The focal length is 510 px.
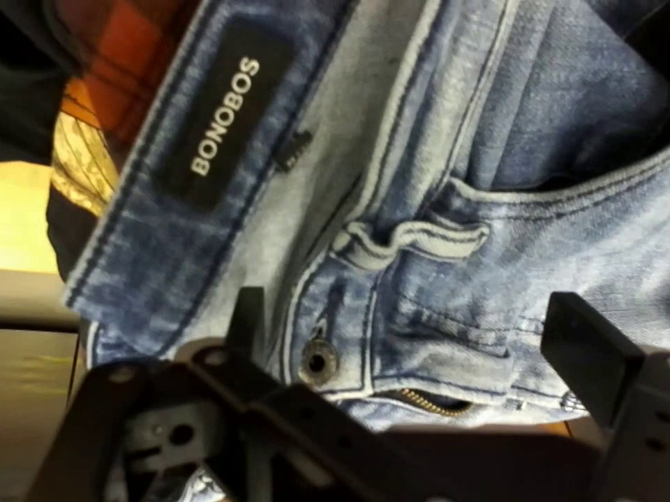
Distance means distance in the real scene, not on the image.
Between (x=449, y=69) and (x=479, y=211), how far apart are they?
0.045 m

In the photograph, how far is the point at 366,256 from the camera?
0.161 meters

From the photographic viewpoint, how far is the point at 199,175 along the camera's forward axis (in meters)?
0.151

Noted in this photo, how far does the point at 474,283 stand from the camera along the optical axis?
0.186 metres

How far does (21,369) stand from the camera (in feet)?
6.271

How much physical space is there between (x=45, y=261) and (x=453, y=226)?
1.062 ft

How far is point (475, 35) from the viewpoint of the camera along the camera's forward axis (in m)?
0.140

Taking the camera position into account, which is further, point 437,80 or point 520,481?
point 437,80

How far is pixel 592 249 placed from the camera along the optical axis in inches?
7.27

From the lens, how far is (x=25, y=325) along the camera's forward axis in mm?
2024

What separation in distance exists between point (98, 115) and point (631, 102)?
0.160m

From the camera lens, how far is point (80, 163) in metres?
0.222

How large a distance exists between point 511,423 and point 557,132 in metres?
0.152

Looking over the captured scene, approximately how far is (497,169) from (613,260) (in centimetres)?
9.8

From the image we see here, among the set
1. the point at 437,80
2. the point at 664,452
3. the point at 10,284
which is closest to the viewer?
the point at 664,452

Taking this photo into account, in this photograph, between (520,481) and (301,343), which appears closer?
(520,481)

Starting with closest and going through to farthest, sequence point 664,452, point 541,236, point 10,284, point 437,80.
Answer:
point 664,452 < point 437,80 < point 541,236 < point 10,284

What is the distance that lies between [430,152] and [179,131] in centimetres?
7.4

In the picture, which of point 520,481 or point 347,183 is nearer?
point 520,481

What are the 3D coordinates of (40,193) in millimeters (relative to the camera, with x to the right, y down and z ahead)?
(-185, -36, 315)

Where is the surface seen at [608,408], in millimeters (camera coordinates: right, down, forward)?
(68, 39, 131)

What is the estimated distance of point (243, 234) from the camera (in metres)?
0.159

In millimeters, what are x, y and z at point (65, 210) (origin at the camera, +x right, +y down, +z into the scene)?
(-130, -20, 241)
